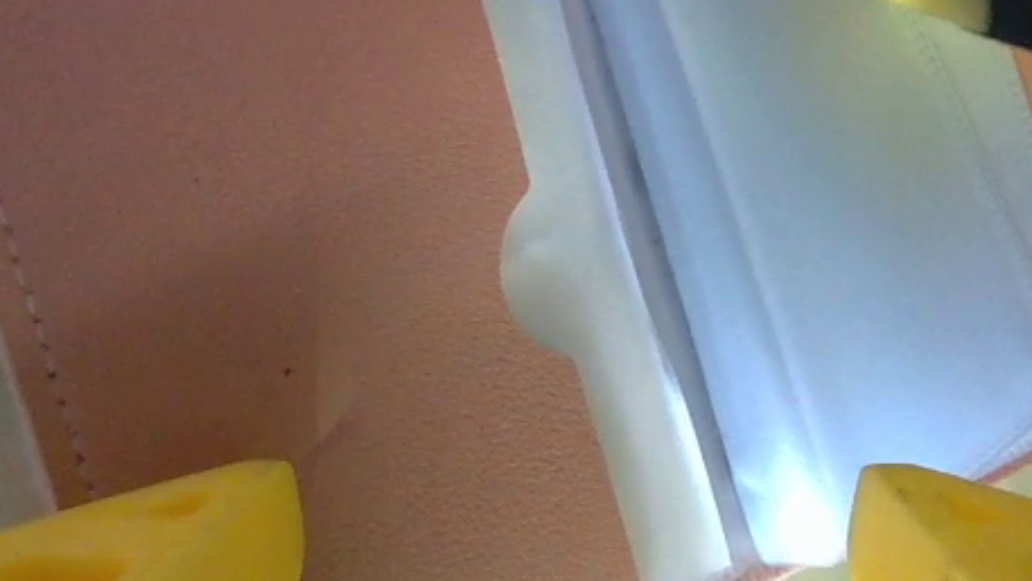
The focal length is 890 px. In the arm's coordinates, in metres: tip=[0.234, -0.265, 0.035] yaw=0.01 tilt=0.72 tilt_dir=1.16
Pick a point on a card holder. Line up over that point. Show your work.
Card holder: at (226, 220)
Going straight down, the gripper lands at: (527, 427)
Error right in the picture ≈ -0.037 m
Error up in the picture ≈ 0.024 m
Picture right, in the arm's axes = (cos(yaw), sin(yaw)) = (cos(0.01), sin(0.01)) = (1.000, 0.010)
Picture up, in the arm's axes = (-sin(yaw), cos(yaw)) = (-0.010, 1.000)
Move = error right × picture right + error up × picture up = -0.037 × (1.000, 0.010) + 0.024 × (-0.010, 1.000) = (-0.037, 0.024) m
Goal = tip + move = (0.234, -0.265) + (-0.037, 0.024) = (0.197, -0.241) m
Length of the move = √((-0.037)² + 0.024²) = 0.044 m
Lined up before moving (within 0.02 m)? 0.044 ≥ 0.02, so no
